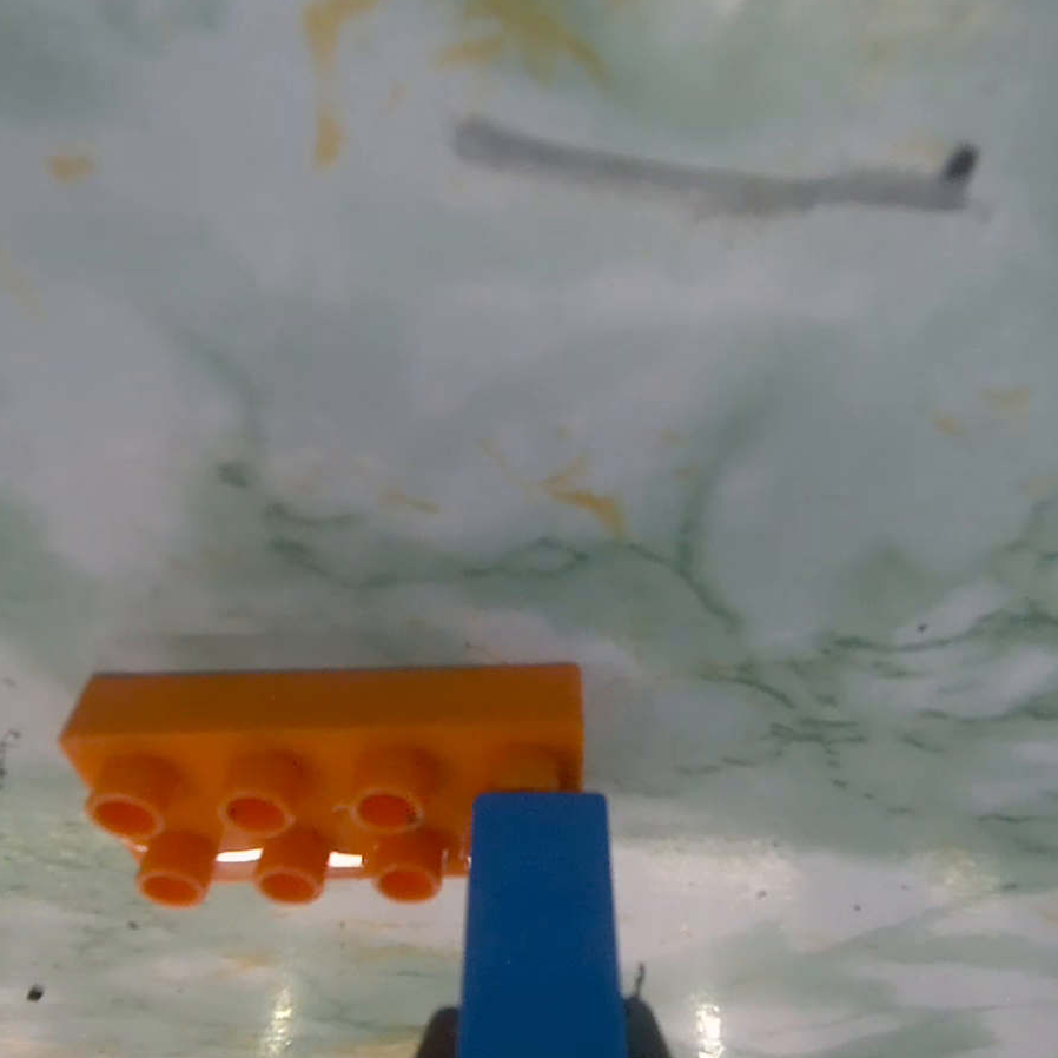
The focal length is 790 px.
Q1. Straight-line distance, the small orange plate at pixel (324, 720) to the blue brick at pixel (536, 985) in millimeters? Roughly is fine. Number only.
A1. 36

Q2. What's the biggest dimension of the small orange plate at pixel (324, 720) in millimeters? Roughly is fine. Number only.
A2. 58

Q3. Do you know how wide the small orange plate at pixel (324, 720) is in millimeters? Roughly is fine. Number only.
A3. 26

Q4. At what distance from the camera does the blue brick at pixel (536, 985) appear in millimeters? Roughly is fine. Number only.
A4. 74

